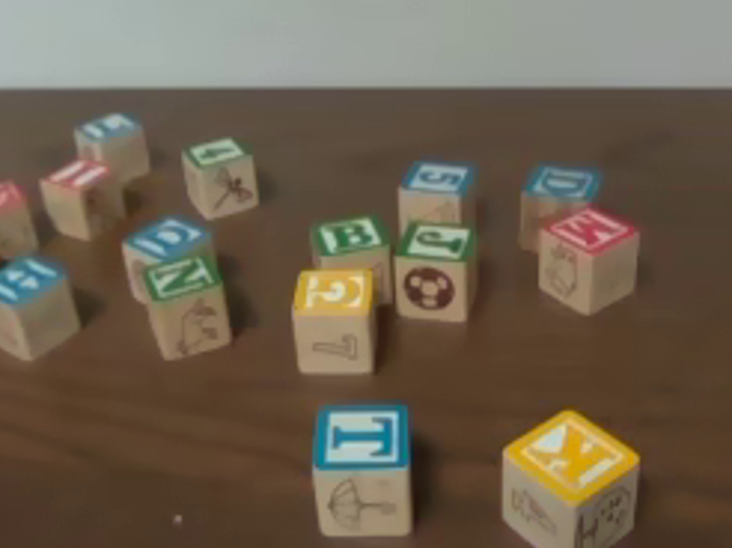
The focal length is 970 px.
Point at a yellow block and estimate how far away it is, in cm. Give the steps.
Pixel: (569, 454)
Edge pixels: (536, 429), (607, 483)
Apparent size = √((607 - 536)² + (483 - 429)²) = 89 px
Physical size ≈ 2.7 cm
Depth = focal length · physical size / apparent size = 970 · 2.7 / 89 = 29.4 cm
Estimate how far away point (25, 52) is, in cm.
68.3
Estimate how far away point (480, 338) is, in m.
0.397
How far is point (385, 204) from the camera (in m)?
0.499
